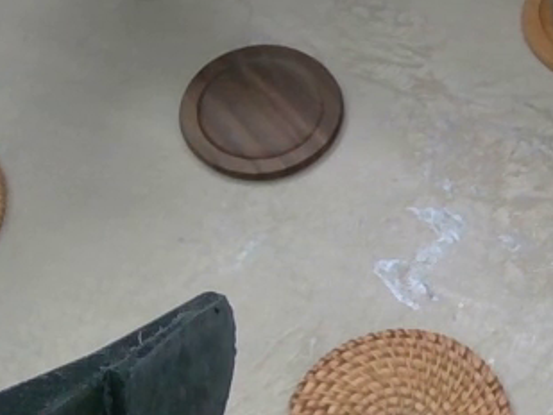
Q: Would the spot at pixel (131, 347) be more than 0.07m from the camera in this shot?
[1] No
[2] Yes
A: 2
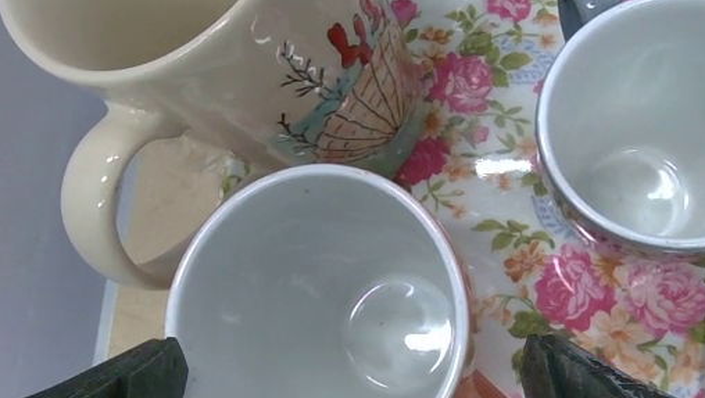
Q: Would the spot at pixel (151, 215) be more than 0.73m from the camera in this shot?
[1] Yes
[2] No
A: 2
